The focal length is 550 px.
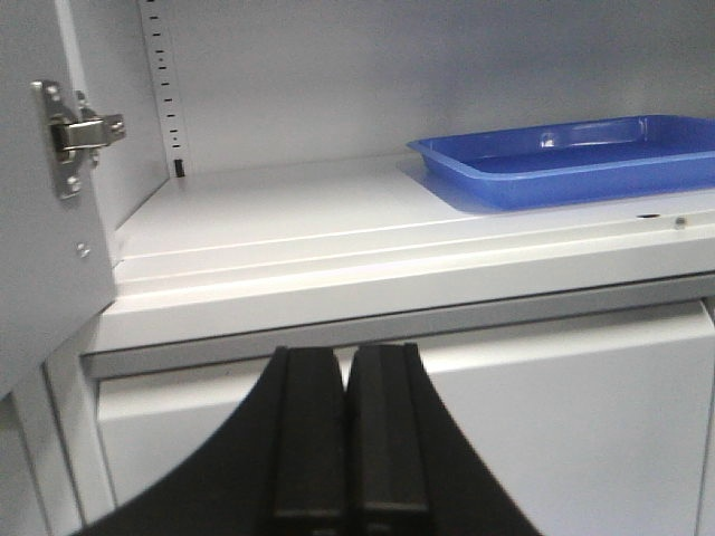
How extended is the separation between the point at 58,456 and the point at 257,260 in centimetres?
17.5

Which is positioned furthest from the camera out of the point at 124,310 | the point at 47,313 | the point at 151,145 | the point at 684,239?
the point at 151,145

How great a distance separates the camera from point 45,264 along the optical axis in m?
0.267

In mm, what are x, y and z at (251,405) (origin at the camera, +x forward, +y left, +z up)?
(91, 15, -27)

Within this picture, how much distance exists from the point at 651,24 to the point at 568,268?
592 millimetres

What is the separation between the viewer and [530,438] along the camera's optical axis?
385mm

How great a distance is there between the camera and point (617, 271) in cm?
36.7

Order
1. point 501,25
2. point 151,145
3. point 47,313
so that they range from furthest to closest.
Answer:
point 501,25 > point 151,145 > point 47,313

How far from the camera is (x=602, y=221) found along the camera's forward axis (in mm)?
393

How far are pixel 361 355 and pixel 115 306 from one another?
0.271 metres

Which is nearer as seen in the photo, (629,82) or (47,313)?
(47,313)

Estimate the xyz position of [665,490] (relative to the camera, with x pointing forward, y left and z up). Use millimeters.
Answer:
(411, -237, -184)

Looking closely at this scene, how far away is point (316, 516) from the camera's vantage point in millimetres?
68

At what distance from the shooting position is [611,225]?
0.386 meters

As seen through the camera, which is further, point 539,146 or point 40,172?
point 539,146

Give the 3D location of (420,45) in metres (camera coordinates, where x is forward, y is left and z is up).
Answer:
(0.740, -0.101, 0.264)

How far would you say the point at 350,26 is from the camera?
72.2 centimetres

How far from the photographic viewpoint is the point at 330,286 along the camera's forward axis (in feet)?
1.118

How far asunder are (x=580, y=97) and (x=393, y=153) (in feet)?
0.907

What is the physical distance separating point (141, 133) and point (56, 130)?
34.0 centimetres

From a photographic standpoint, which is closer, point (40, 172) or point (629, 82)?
point (40, 172)

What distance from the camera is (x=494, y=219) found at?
1.381ft

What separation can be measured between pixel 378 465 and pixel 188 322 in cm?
28.2
